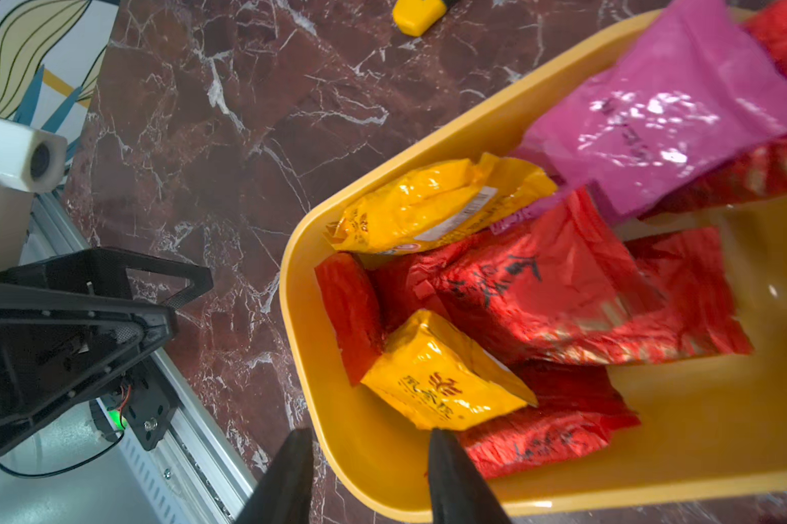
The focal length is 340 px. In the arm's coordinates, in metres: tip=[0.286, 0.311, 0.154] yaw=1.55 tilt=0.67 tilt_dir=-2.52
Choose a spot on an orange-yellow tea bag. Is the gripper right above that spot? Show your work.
Orange-yellow tea bag: pixel (435, 375)
Where the gripper would land: (434, 377)
Error right in the picture: about 0.000 m
Error up in the picture: about 0.000 m
Picture right, in the arm's axes = (cos(yaw), sin(yaw)) = (cos(1.55), sin(1.55)) = (0.021, 1.000)
Picture up, in the arm's axes = (-sin(yaw), cos(yaw)) = (-1.000, 0.021)
Move = error right * picture right + error up * picture up = 0.000 * (0.021, 1.000) + 0.000 * (-1.000, 0.021) = (0.000, 0.000) m
Target = tip + move = (0.286, 0.311) + (0.000, 0.000) = (0.286, 0.311) m
Distance to move = sqrt(0.000^2 + 0.000^2) = 0.000 m
Lined up (within 0.02 m)? 0.000 < 0.02, so yes
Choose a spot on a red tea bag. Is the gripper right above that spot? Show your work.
Red tea bag: pixel (351, 305)
Where the gripper would land: (434, 377)
Error right in the picture: about -0.039 m
Error up in the picture: about 0.030 m
Picture right, in the arm's axes = (cos(yaw), sin(yaw)) = (cos(1.55), sin(1.55)) = (0.021, 1.000)
Picture up, in the arm's axes = (-sin(yaw), cos(yaw)) = (-1.000, 0.021)
Move = error right * picture right + error up * picture up = -0.039 * (0.021, 1.000) + 0.030 * (-1.000, 0.021) = (-0.031, -0.038) m
Target = tip + move = (0.286, 0.311) + (-0.031, -0.038) = (0.255, 0.273) m
Distance to move = sqrt((-0.031)^2 + (-0.038)^2) = 0.049 m
Lined up (within 0.02 m)? 0.049 >= 0.02, so no
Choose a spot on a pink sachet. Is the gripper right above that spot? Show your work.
Pink sachet: pixel (693, 98)
Where the gripper would land: (434, 377)
Error right in the picture: about 0.091 m
Error up in the picture: about 0.100 m
Picture right, in the arm's axes = (cos(yaw), sin(yaw)) = (cos(1.55), sin(1.55)) = (0.021, 1.000)
Picture up, in the arm's axes = (-sin(yaw), cos(yaw)) = (-1.000, 0.021)
Move = error right * picture right + error up * picture up = 0.091 * (0.021, 1.000) + 0.100 * (-1.000, 0.021) = (-0.098, 0.093) m
Target = tip + move = (0.286, 0.311) + (-0.098, 0.093) = (0.188, 0.404) m
Distance to move = sqrt((-0.098)^2 + 0.093^2) = 0.135 m
Lined up (within 0.02 m)? 0.135 >= 0.02, so no
